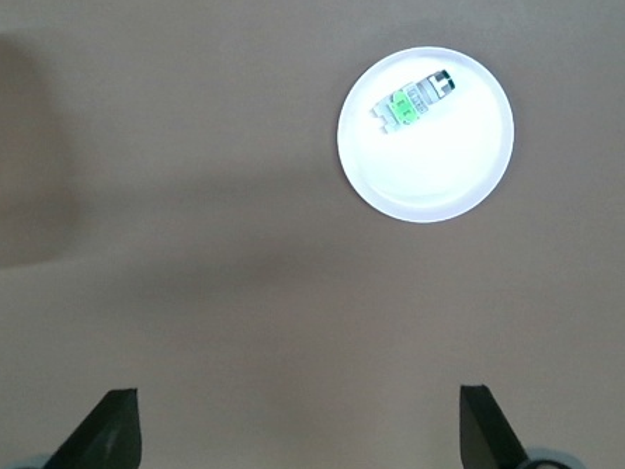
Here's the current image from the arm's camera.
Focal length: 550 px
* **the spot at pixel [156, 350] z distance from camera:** 66.9 cm
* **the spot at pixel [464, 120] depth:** 56.8 cm
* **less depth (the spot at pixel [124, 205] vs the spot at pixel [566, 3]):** The spot at pixel [566, 3]
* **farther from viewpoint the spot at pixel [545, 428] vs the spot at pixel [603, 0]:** The spot at pixel [545, 428]
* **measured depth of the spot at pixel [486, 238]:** 60.3 cm
